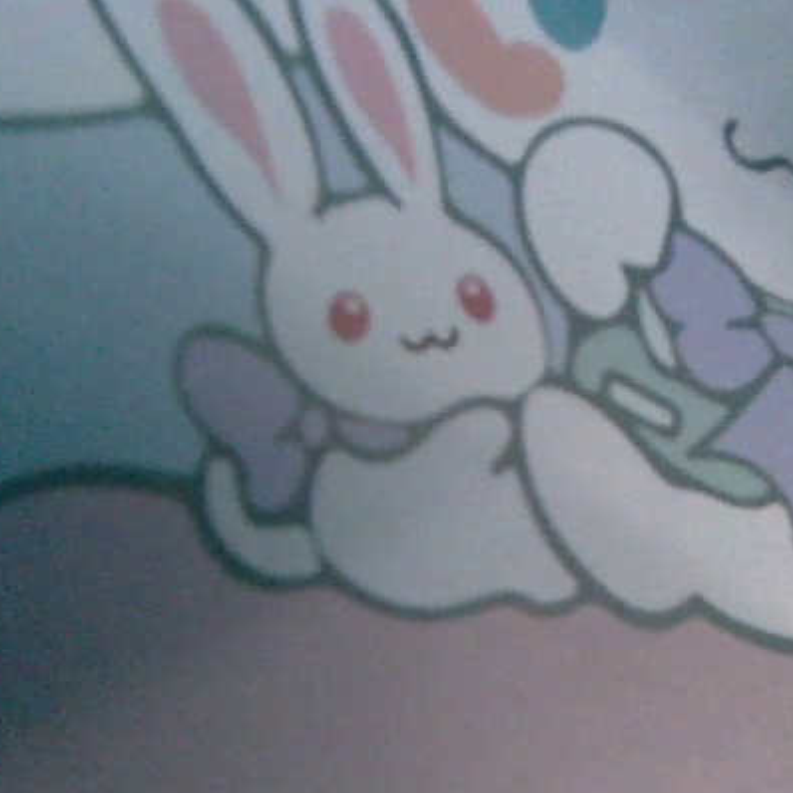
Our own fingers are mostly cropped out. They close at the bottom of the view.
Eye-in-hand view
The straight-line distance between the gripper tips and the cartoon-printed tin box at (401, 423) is 6.9 centimeters.
